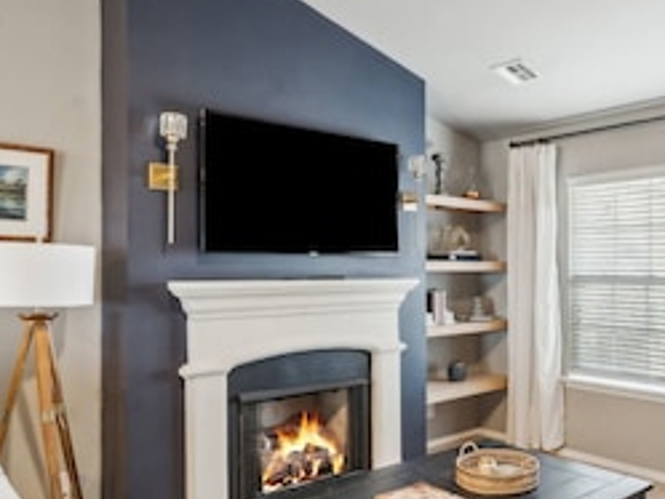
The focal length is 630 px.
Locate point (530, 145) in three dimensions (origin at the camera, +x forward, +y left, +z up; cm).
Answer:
(450, -149, 77)

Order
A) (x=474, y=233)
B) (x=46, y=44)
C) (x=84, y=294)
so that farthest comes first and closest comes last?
(x=474, y=233) > (x=46, y=44) > (x=84, y=294)

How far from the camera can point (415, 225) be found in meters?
4.15

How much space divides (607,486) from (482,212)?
2829 millimetres

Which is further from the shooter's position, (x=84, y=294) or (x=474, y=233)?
(x=474, y=233)

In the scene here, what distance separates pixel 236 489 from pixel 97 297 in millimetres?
1181

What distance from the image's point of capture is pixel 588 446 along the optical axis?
4168 millimetres

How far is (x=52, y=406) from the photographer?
10.0ft

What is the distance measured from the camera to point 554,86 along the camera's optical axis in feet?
12.6

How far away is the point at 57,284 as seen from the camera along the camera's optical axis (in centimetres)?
286

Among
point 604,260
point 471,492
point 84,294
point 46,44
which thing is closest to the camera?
point 471,492

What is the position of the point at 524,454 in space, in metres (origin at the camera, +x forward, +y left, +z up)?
(2.58, -0.84, -0.89)

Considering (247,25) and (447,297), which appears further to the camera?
(447,297)

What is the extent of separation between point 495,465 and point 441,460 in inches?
15.5

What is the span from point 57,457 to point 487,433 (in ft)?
9.95

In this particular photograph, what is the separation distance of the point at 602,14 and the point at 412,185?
62.4 inches

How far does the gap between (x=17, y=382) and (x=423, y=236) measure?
2.32 meters

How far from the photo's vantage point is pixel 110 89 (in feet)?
11.4

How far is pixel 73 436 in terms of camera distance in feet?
11.3

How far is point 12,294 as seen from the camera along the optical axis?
9.12 feet

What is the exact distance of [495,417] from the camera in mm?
4824

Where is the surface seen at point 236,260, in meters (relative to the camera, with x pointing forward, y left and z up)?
(3.50, 0.44, -0.06)

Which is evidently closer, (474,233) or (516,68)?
(516,68)
